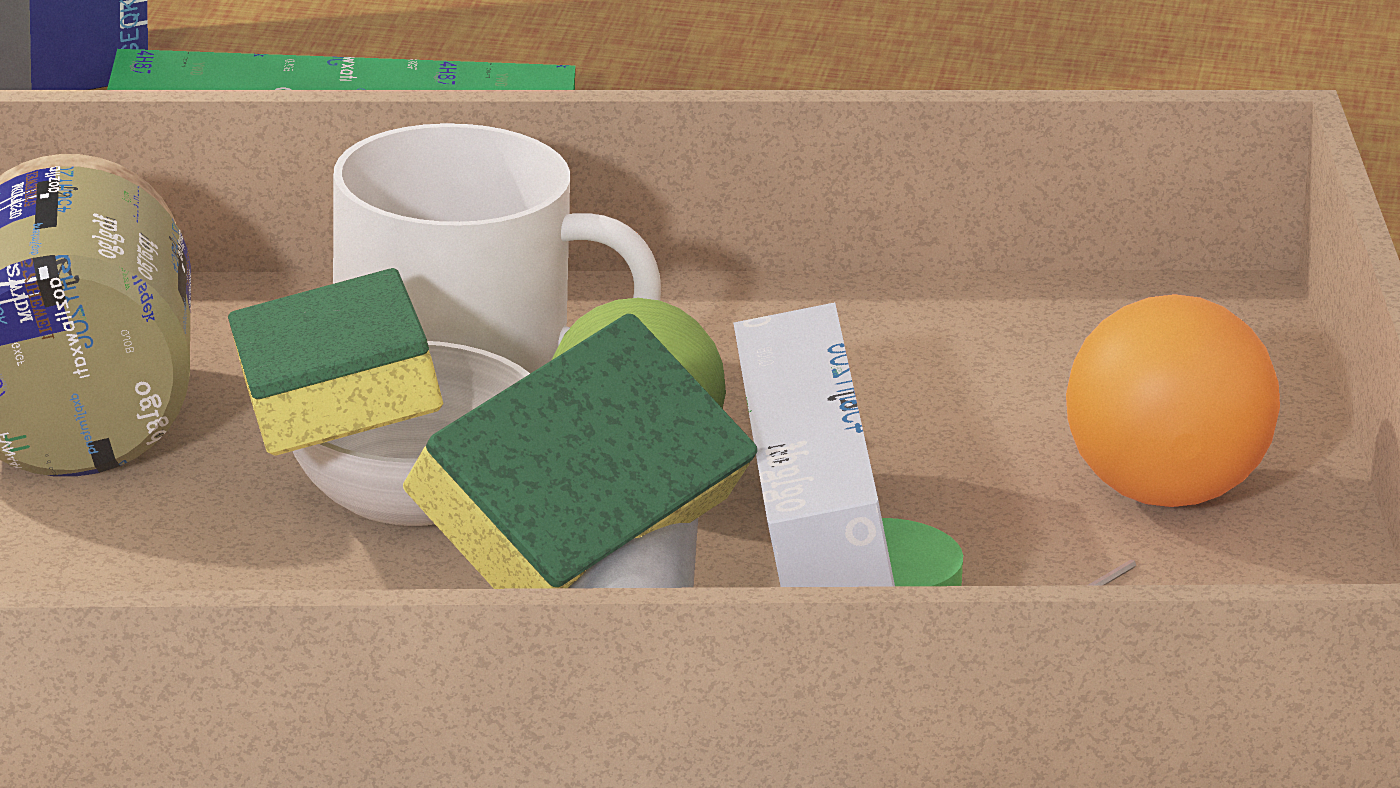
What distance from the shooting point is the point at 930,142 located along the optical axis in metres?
2.392

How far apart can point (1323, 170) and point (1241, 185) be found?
47 mm

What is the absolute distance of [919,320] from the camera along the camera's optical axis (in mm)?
2379

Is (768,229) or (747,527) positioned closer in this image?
(747,527)

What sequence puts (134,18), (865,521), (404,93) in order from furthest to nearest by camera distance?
(134,18)
(404,93)
(865,521)

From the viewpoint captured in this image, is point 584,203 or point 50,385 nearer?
point 50,385

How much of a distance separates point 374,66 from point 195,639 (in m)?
0.549

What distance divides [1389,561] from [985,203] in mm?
265

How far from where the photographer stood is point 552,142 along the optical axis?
2.381 metres

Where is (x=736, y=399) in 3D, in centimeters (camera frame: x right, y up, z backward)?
(1.4, -0.2, -231.6)

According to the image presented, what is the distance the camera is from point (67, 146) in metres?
2.369

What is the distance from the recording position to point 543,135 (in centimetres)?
238.0

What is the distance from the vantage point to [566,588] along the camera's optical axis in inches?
80.22

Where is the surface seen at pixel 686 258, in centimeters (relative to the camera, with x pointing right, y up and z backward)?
(-0.5, 5.2, -240.8)

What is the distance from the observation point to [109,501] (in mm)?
2231

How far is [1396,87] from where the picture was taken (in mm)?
2590

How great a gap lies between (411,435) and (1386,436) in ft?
1.155
